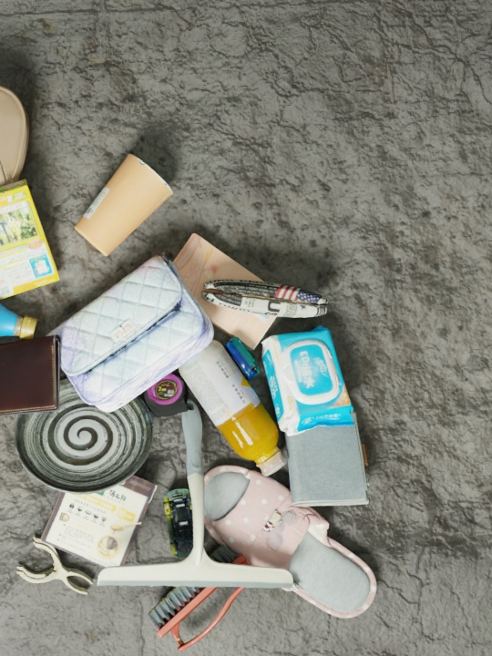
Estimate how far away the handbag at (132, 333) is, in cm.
106.9
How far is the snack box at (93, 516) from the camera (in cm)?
109.1
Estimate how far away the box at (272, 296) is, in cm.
108.0
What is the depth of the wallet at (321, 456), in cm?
110.1
